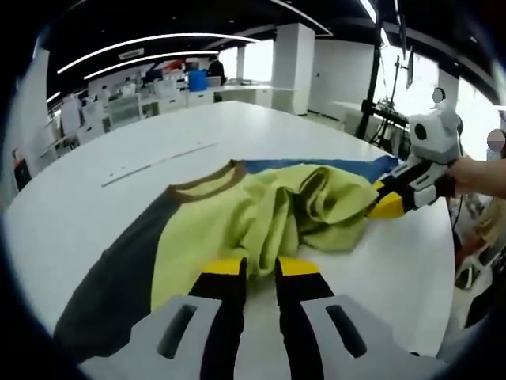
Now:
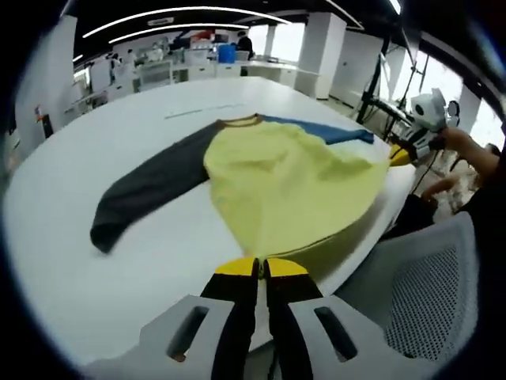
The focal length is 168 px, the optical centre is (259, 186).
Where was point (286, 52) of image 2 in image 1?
[258, 72]
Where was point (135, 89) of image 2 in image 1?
[105, 129]
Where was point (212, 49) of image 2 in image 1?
[184, 79]
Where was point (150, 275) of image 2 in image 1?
out of view
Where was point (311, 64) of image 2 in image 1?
[285, 80]
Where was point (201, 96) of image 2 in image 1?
[157, 139]
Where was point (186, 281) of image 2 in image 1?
out of view
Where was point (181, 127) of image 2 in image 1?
[116, 207]
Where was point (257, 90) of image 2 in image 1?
[232, 118]
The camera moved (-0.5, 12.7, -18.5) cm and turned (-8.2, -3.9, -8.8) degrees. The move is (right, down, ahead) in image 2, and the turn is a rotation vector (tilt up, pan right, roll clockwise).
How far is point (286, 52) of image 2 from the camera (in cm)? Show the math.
In image 1: (258, 72)
Lens distortion: too large to triangulate
Depth ≈ 418.2 cm
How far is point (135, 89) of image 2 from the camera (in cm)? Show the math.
In image 1: (105, 129)
Lens distortion: too large to triangulate
Depth ≈ 146.2 cm
